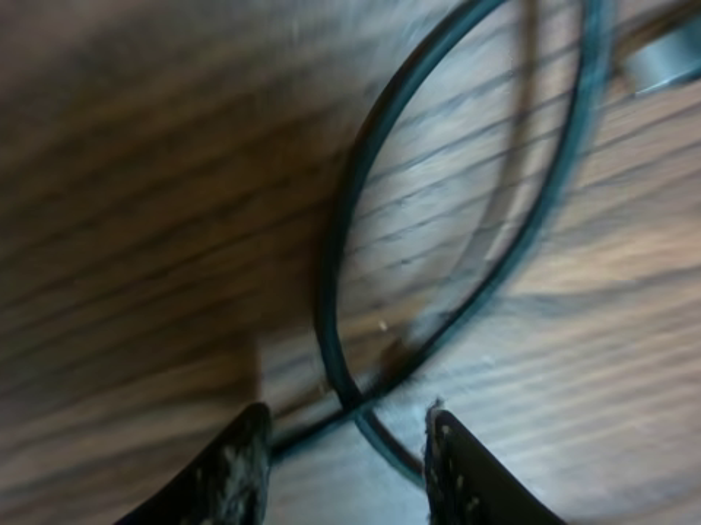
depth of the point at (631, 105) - 0.09 metres
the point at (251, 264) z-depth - 0.09 metres
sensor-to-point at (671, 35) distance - 0.09 metres
